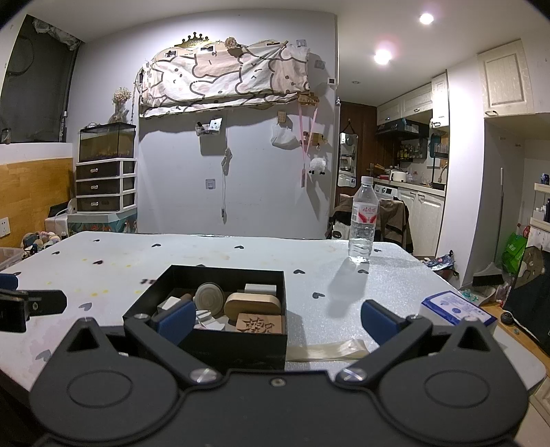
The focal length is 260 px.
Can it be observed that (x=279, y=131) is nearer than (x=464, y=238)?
Yes

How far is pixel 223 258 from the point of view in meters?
0.645

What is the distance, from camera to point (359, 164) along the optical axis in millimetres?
3355

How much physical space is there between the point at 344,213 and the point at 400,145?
8.493 ft

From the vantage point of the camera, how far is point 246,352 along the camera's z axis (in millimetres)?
259

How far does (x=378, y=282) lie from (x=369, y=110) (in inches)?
133.08

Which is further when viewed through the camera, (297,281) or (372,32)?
(372,32)

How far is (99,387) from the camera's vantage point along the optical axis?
0.136 ft

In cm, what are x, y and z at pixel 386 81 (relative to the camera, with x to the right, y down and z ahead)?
(108.5, -160.7, 209.5)

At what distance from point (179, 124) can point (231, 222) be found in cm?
63.3

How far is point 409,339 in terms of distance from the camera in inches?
2.73

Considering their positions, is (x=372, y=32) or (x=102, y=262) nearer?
(x=102, y=262)

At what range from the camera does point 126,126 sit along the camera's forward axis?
1.111 meters

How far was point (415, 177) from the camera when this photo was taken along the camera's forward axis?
9.520 ft

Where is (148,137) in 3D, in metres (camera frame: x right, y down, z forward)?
(-0.756, -0.580, 1.246)

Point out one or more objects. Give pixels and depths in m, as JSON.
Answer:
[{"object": "round disc", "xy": [209, 296], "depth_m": 0.390}, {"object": "carved wooden block", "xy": [260, 325], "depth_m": 0.344}, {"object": "wooden oval case", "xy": [253, 303], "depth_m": 0.371}]

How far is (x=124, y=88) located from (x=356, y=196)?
1.370m

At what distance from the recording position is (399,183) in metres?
2.558
